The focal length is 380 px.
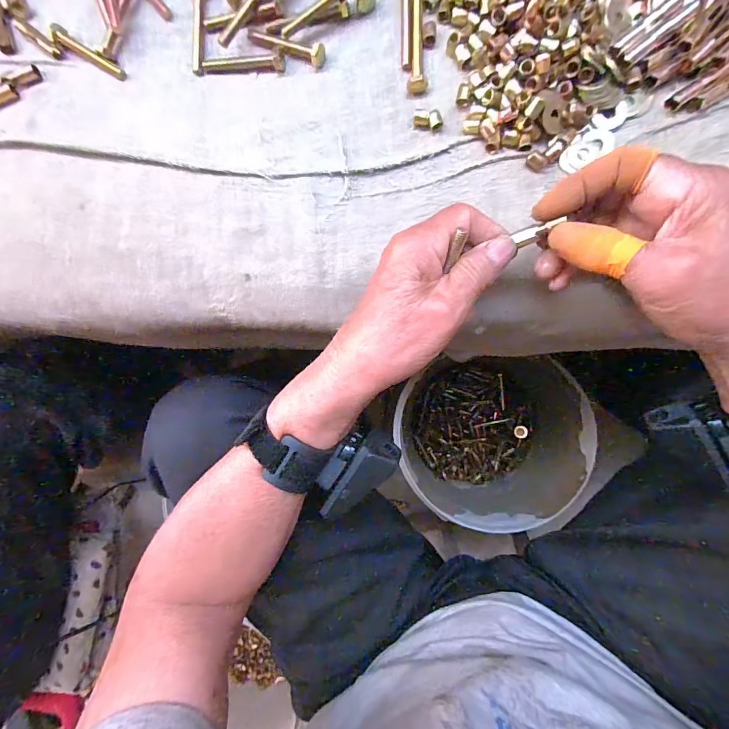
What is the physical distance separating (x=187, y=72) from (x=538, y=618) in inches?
21.32

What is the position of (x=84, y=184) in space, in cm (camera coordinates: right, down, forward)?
(-22.7, -14.6, 30.9)

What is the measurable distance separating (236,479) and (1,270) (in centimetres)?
27.7

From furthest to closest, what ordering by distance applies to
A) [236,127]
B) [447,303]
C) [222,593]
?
[236,127] → [222,593] → [447,303]

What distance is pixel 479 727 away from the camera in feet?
0.762

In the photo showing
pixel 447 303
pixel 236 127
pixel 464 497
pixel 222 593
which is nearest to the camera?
pixel 447 303

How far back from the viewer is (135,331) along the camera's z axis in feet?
1.066

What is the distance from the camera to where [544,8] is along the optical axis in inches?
9.76

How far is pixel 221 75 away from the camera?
0.996ft

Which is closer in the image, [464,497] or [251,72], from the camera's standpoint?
[251,72]

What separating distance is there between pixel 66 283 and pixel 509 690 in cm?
45.0

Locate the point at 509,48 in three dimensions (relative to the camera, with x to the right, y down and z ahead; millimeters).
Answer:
(97, -213, 257)

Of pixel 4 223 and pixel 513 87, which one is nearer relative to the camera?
pixel 513 87

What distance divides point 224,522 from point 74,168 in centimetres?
30.5

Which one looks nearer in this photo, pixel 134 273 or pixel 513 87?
pixel 513 87

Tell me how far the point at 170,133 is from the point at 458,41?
0.226 metres

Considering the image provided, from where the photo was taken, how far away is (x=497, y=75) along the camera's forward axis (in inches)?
10.28

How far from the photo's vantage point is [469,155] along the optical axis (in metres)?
0.271

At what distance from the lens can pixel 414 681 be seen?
0.292m

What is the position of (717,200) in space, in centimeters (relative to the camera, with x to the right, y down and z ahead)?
(16.1, -7.4, 17.4)

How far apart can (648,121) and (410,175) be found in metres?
0.161

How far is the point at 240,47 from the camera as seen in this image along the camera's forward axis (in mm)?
301

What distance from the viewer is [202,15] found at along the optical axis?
11.74 inches
